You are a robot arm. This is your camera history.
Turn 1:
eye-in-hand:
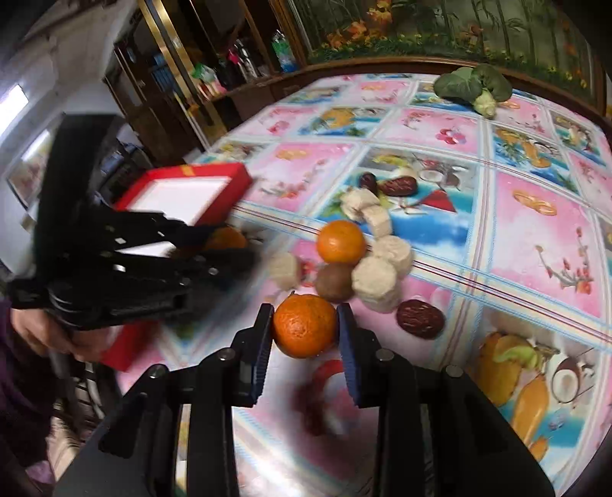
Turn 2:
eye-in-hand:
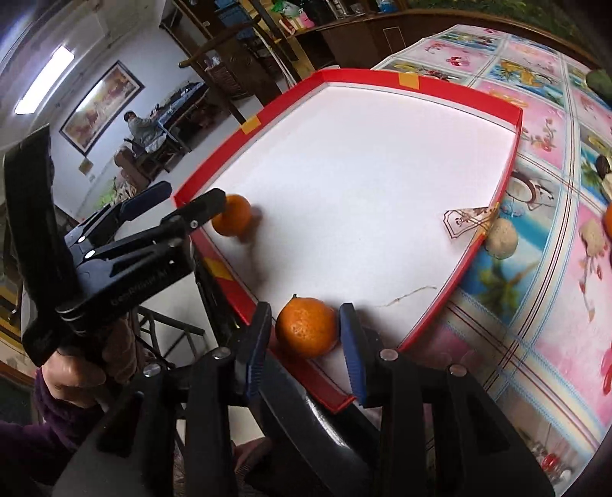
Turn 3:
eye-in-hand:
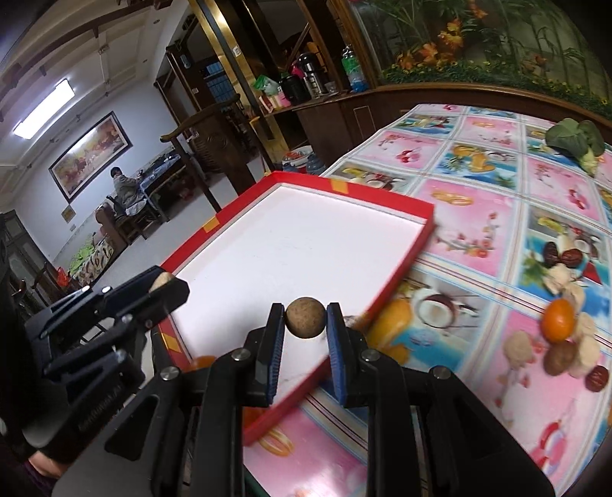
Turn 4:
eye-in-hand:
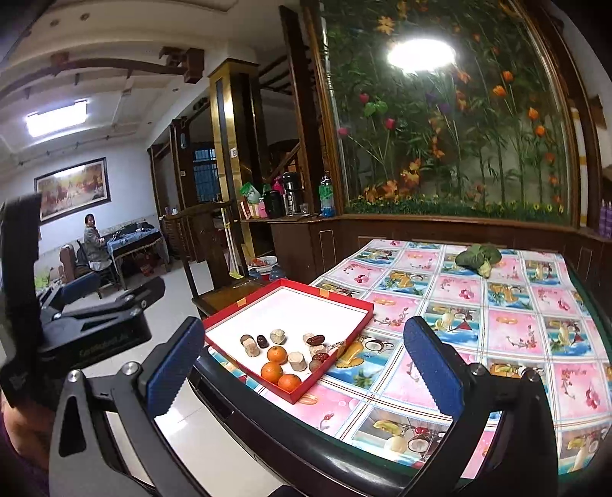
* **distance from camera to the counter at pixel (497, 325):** 12.7 in.
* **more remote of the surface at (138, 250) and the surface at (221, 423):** The surface at (138, 250).
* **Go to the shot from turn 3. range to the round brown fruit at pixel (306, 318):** 4.3 in.
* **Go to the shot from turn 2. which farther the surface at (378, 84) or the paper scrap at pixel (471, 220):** The surface at (378, 84).
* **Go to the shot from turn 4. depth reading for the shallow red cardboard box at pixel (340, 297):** 19.7 in.
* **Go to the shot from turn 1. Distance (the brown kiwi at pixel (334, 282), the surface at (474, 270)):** 3.7 in.
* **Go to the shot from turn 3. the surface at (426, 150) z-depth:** 13.0 in.
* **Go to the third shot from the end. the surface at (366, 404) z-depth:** 2.5 in.
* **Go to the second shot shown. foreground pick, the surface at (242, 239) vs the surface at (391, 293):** The surface at (391, 293).
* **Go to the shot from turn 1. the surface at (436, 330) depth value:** 4.0 in.
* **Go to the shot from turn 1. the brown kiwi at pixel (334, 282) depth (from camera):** 5.2 in.
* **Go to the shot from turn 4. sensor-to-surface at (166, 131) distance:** 132.1 in.
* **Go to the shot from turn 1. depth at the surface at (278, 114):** 16.6 in.
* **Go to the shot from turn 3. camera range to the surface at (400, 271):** 6.7 in.
